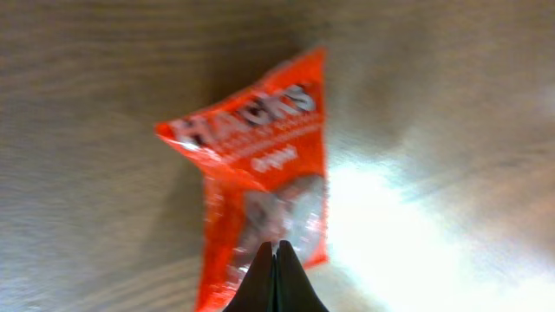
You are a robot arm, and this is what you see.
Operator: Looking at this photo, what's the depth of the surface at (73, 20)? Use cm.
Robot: 14.1 cm
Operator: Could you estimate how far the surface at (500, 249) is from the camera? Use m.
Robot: 0.364 m
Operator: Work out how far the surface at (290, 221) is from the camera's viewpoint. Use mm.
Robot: 175 mm
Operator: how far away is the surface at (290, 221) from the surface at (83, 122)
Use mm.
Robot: 132 mm
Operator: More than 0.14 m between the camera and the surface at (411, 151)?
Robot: yes
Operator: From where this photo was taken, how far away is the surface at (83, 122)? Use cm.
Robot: 15.6 cm
